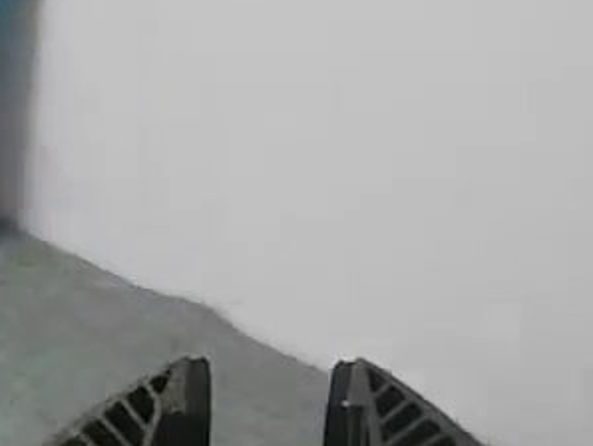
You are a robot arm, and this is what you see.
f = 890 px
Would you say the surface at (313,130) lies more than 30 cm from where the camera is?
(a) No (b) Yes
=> b
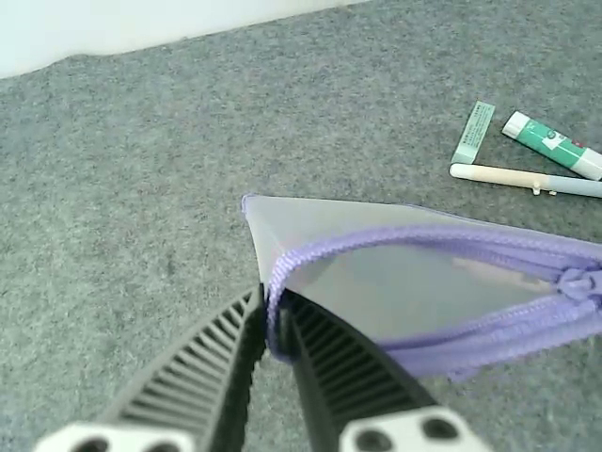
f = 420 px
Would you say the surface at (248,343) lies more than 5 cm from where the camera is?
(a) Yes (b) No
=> a
